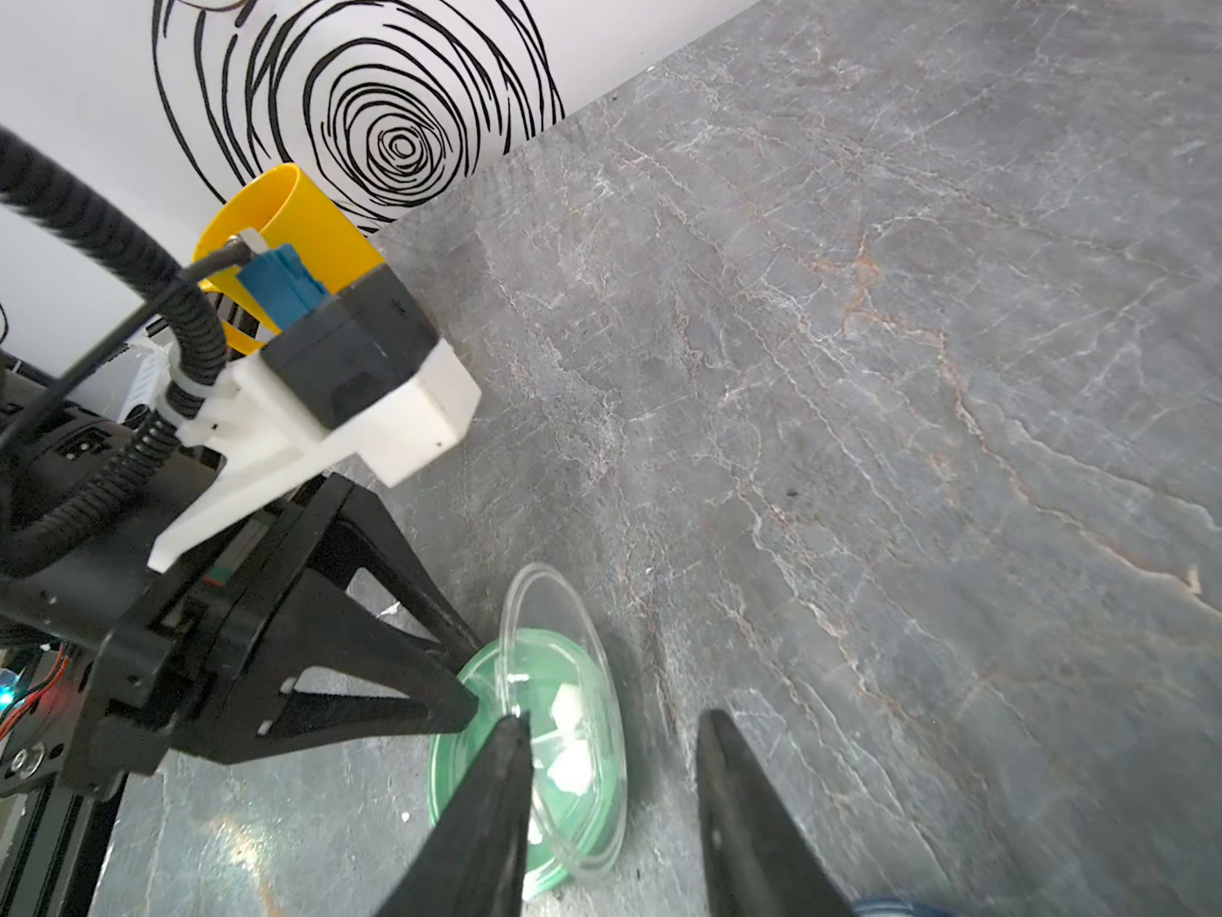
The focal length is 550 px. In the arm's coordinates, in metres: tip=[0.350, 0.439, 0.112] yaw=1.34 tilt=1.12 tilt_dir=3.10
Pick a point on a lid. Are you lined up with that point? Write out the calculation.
Lid: pixel (579, 741)
Where the gripper would land if lowered straight down: (729, 784)
Gap right in the picture ≈ -0.046 m
Gap up in the picture ≈ 0.011 m
Picture right, in the arm's axes = (cos(yaw), sin(yaw)) = (cos(1.34), sin(1.34)) = (0.229, 0.973)
Picture up, in the arm's axes = (-sin(yaw), cos(yaw)) = (-0.973, 0.229)
Move = gap right × picture right + gap up × picture up = -0.046 × (0.229, 0.973) + 0.011 × (-0.973, 0.229) = (-0.021, -0.042) m
Target = tip + move = (0.350, 0.439) + (-0.021, -0.042) = (0.329, 0.397) m
Length of the move = √((-0.021)² + (-0.042)²) = 0.047 m
Lined up (within 0.02 m)? 0.047 ≥ 0.02, so no
